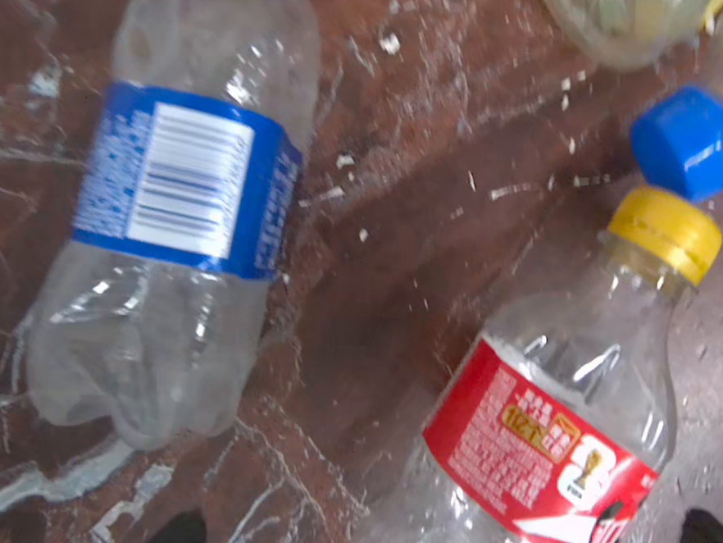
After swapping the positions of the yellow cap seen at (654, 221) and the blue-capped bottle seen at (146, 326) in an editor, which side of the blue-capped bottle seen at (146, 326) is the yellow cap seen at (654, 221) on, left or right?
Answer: left
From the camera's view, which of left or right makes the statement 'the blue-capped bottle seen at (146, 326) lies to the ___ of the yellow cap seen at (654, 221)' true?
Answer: left
